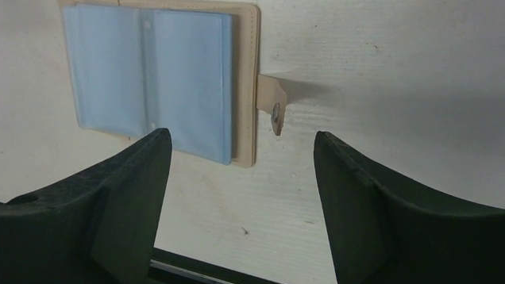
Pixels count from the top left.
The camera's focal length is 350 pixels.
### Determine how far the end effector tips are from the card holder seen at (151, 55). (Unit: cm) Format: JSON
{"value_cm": 11.1}

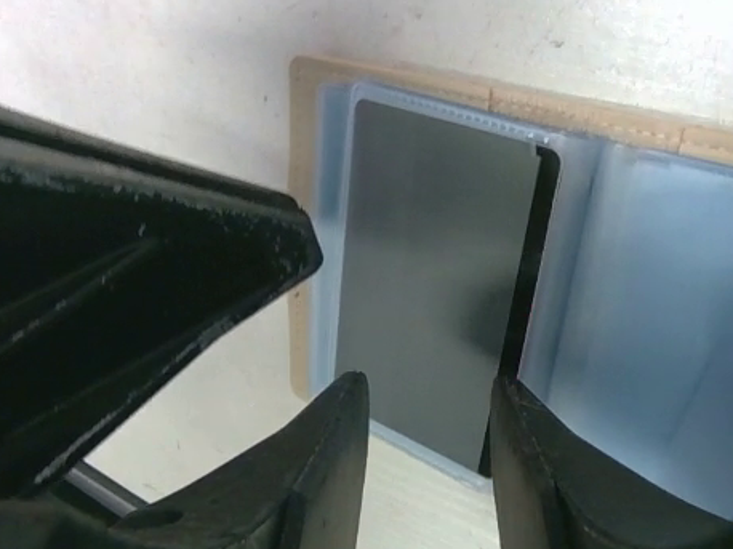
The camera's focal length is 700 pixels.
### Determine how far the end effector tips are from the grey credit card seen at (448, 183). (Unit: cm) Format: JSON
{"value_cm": 4.9}

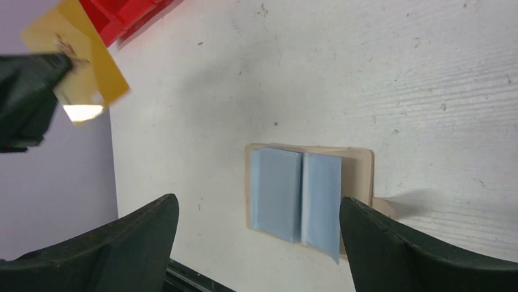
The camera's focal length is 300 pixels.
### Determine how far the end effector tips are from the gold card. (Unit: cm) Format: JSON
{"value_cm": 20.4}

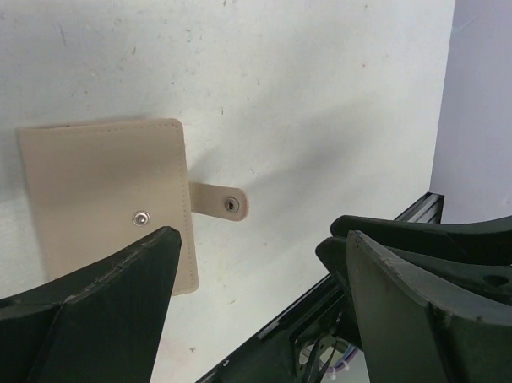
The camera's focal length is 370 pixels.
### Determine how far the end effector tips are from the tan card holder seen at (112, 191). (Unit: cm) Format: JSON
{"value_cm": 9.1}

